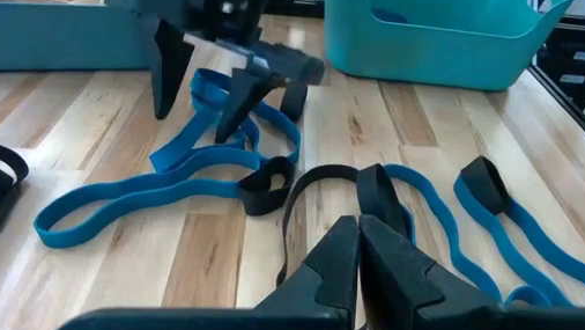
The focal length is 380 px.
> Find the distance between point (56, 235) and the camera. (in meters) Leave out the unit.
0.248
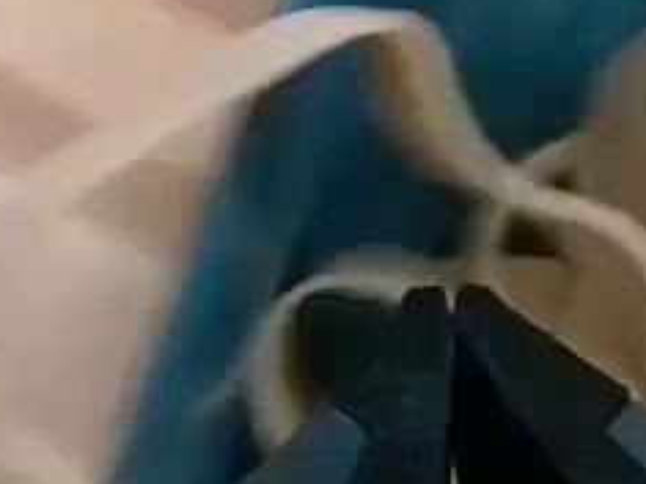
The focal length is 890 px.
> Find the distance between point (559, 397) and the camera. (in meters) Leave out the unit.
0.075
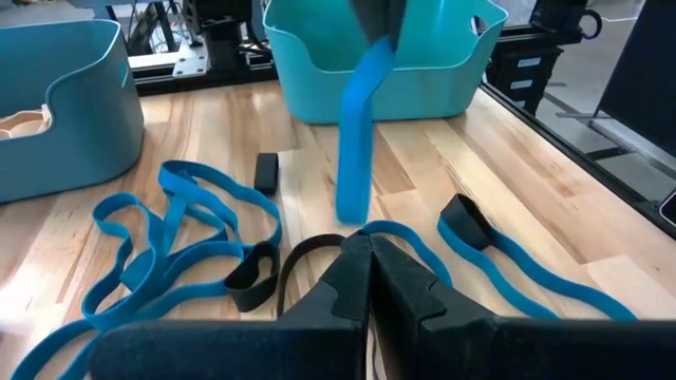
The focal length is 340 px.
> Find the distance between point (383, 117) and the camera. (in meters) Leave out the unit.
0.427
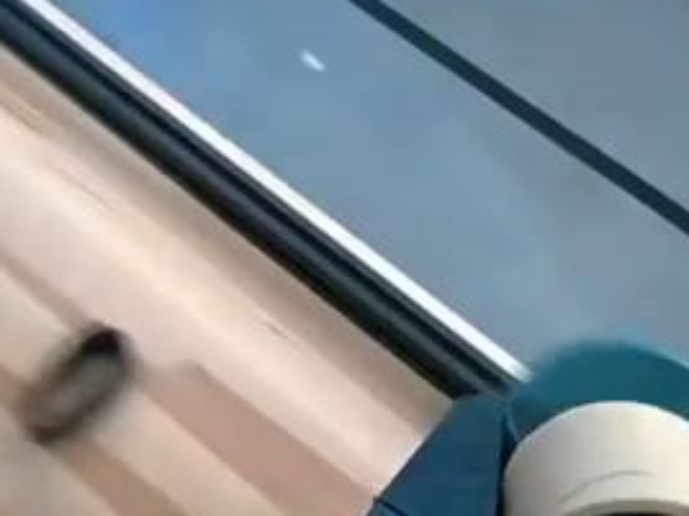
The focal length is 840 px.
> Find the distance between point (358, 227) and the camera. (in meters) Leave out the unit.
1.623
